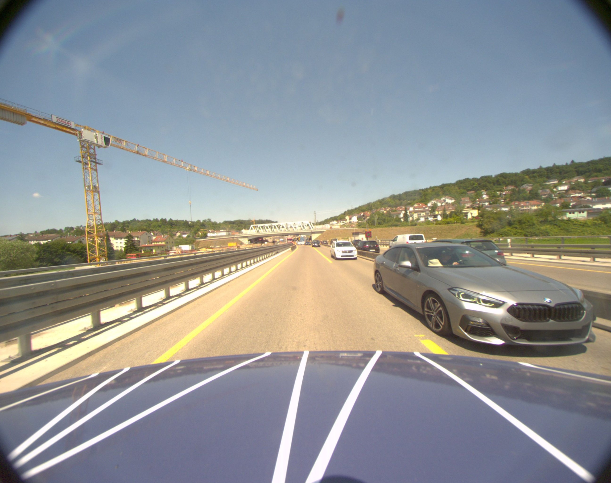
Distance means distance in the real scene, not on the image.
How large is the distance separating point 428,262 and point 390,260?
3.88 feet

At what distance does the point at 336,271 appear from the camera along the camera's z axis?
11350mm

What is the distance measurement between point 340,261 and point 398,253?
11.2 meters

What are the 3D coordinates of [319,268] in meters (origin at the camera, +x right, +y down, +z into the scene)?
(0.80, 1.46, 13.03)

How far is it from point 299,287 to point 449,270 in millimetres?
4716

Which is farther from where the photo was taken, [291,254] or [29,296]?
[291,254]

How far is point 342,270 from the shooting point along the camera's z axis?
11.7m

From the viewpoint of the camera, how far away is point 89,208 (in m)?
43.5

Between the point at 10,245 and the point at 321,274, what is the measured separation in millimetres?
74002

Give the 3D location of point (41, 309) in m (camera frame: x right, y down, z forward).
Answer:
(-3.66, 0.91, 2.97)

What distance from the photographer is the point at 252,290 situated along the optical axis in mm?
7628

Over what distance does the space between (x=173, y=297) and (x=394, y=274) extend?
653 centimetres

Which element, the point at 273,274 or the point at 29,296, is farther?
the point at 273,274

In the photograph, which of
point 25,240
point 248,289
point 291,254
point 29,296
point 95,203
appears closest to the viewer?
point 29,296

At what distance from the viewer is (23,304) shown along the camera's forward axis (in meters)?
2.76

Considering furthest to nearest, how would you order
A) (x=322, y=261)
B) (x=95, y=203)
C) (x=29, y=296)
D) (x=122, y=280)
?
(x=95, y=203) → (x=322, y=261) → (x=122, y=280) → (x=29, y=296)

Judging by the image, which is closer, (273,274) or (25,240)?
(273,274)

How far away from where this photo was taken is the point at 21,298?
2.89 metres

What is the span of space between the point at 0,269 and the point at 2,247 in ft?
21.6

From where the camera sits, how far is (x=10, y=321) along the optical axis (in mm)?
2631

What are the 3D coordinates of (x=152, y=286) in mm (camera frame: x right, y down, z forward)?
(-3632, 1006, 5046)

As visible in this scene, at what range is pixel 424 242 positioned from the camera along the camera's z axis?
61.7 ft

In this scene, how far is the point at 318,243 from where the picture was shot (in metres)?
52.1
